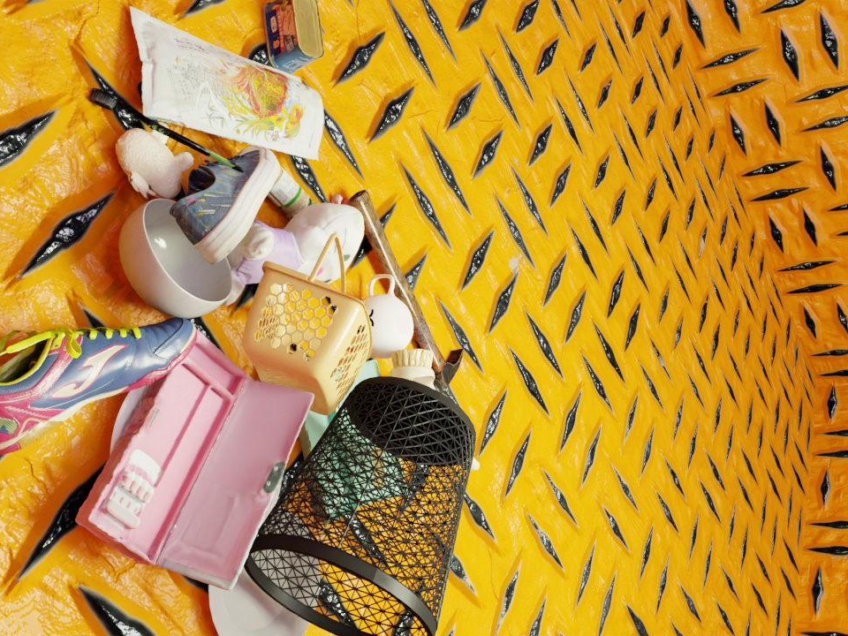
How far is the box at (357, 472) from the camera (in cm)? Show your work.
Opposite edges: (368, 362), (400, 496)
Physical size parallel to the image plane ≈ 18.0 cm
Apparent size = √((400 − 368)² + (496 − 362)²) = 138 px
Focal length ≈ 810 px
Depth = focal length × physical size / apparent size = 810 × 18.0 / 138 = 105.7 cm
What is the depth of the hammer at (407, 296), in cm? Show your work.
Opposite edges: (352, 196), (454, 373)
Physical size parallel to the image plane ≈ 30.4 cm
Apparent size = √((454 − 352)² + (373 − 196)²) = 204 px
Depth = focal length × physical size / apparent size = 810 × 30.4 / 204 = 120.7 cm
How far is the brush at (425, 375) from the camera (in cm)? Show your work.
Opposite edges: (392, 361), (479, 464)
Physical size parallel to the image plane ≈ 19.0 cm
Apparent size = √((479 − 392)² + (464 − 361)²) = 135 px
Depth = focal length × physical size / apparent size = 810 × 19.0 / 135 = 114.0 cm
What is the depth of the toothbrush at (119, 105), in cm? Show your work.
Opposite edges: (89, 95), (234, 165)
Physical size parallel to the image plane ≈ 17.5 cm
Apparent size = √((234 − 89)² + (165 − 95)²) = 161 px
Depth = focal length × physical size / apparent size = 810 × 17.5 / 161 = 88.0 cm
